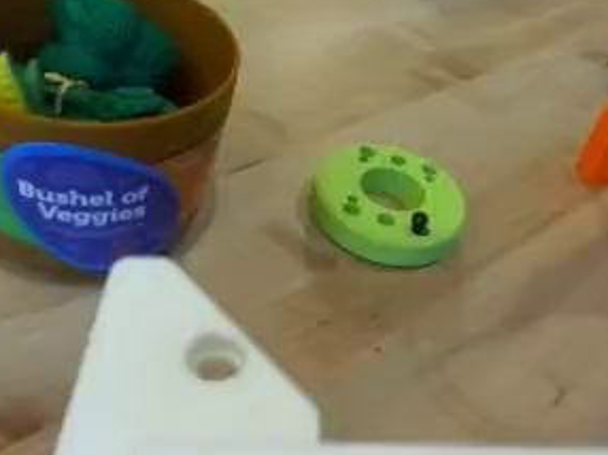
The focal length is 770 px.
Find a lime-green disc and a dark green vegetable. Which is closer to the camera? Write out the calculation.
Lime-green disc: at (385, 200), depth ≈ 45.0 cm
Dark green vegetable: at (109, 43), depth ≈ 36.7 cm
Comparison: 36.7 < 45.0
Closer to the camera: dark green vegetable
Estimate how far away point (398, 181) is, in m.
0.454
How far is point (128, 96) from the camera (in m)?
0.324
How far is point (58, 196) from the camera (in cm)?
31.8
